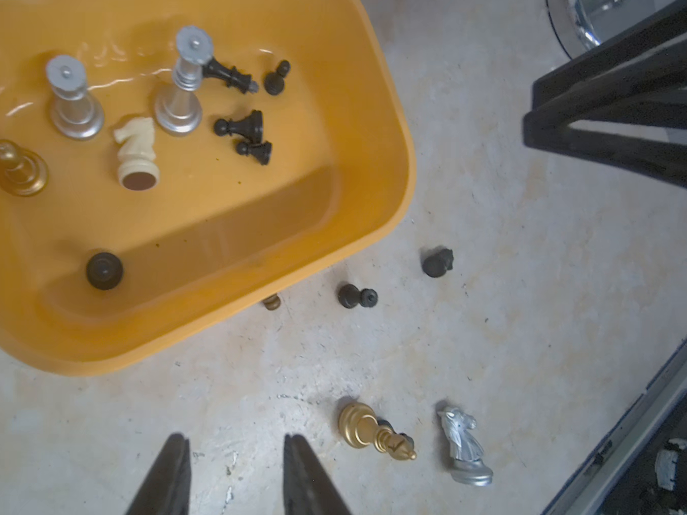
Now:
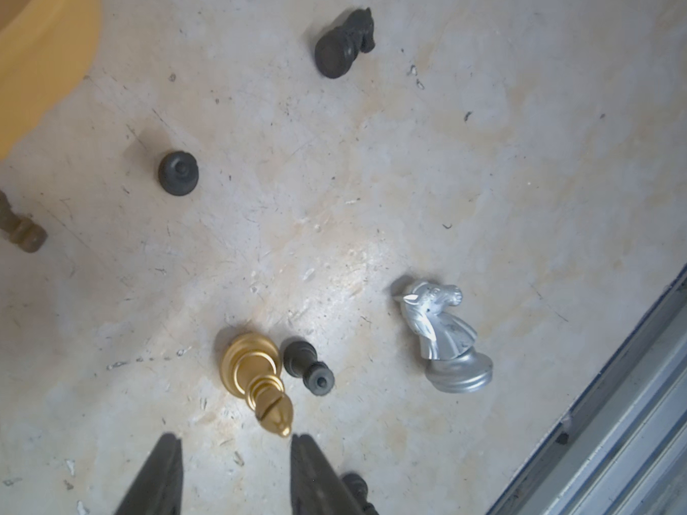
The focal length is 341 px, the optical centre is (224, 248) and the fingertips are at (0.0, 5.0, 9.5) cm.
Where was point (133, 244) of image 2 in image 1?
[314, 325]
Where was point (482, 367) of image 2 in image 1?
[487, 471]
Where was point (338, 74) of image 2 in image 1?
[435, 276]
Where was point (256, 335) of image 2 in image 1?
[366, 406]
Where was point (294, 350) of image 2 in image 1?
[382, 424]
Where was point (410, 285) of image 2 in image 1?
[448, 407]
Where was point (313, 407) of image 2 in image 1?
[381, 471]
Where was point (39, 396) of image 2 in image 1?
[235, 399]
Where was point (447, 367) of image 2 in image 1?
[465, 465]
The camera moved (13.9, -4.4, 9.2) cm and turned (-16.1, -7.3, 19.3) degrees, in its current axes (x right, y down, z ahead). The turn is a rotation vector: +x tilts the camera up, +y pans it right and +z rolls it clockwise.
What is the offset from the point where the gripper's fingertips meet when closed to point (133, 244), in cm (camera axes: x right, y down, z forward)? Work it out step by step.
In image 1: (314, 325)
Lens distortion: small
With the camera's turn undone = (314, 325) rotated by (16.1, 7.3, -19.3) degrees = (366, 188)
Disparity in x = 366 - 133 = 233 px
Pixels from centre = 366 - 224 = 142 px
Depth = (focal length × move right - pixels from centre × move ahead) / disparity = (341 × 13.9 - 142 × 9.2) / 233 = (4739.9 - 1306.4) / 233 = 3433.5 / 233 = 14.7 cm
Right of the camera = (x - centre x) × depth / focal length = (133 - 224) × 14.7 / 341 = -3.9 cm
Down from the camera = (y - centre y) × depth / focal length = (244 - 248) × 14.7 / 341 = -0.2 cm
From the fingertips = (right, down, depth) - fingertips = (-3.9, -0.2, 14.7) - (0.0, 5.0, 9.5) = (-3.9, -5.2, 5.2) cm
Between the fingers? no
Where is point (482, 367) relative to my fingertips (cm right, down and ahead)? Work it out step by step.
In image 1: (487, 471)
Lens distortion: small, but non-square pixels can throw off triangulation
Estimated depth ≈ 15.8 cm
Right of the camera ≈ 12.0 cm
Down from the camera ≈ 5.1 cm
From the fingertips = (right, down, depth) - fingertips = (12.0, 5.1, 15.8) - (0.0, 5.0, 9.5) = (12.0, 0.1, 6.3) cm
Between the fingers? no
